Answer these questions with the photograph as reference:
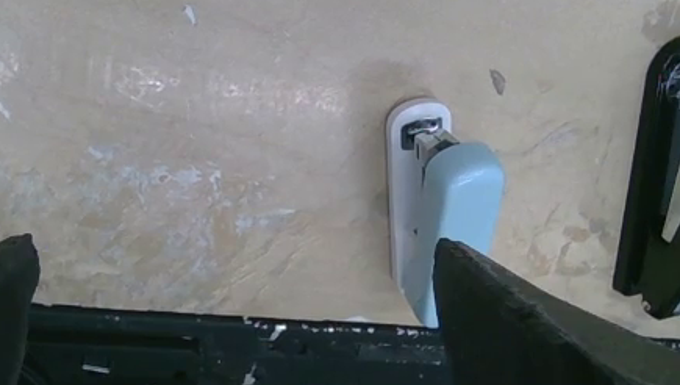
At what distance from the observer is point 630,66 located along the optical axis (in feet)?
1.12

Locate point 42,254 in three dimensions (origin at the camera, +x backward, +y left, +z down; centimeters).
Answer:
(-28.4, 13.0, 2.7)

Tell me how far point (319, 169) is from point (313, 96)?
3.7 centimetres

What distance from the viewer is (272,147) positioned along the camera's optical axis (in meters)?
0.30

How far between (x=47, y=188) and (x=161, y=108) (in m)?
0.06

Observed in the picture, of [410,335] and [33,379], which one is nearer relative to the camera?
[33,379]

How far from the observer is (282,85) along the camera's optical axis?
28.3 centimetres

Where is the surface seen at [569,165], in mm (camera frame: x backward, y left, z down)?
(-359, -117, -15)

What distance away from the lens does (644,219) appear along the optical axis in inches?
15.14

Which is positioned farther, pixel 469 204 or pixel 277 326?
pixel 277 326

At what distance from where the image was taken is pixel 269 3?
26.5cm

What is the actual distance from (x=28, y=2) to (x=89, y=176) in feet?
0.25

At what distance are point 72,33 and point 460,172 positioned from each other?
0.16m

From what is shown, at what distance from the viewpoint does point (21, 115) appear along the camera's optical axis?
9.93 inches

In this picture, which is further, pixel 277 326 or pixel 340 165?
pixel 277 326

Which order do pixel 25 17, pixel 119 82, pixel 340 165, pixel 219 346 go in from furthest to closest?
pixel 219 346 → pixel 340 165 → pixel 119 82 → pixel 25 17

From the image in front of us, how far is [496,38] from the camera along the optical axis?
308mm

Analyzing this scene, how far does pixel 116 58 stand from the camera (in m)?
0.25

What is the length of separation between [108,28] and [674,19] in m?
0.27

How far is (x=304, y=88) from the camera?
0.945ft

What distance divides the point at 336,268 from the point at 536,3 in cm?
15.6

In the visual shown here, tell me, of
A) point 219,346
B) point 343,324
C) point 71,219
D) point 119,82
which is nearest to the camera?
point 119,82

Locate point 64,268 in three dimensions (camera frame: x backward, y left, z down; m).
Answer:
(-0.291, 0.123, 0.034)
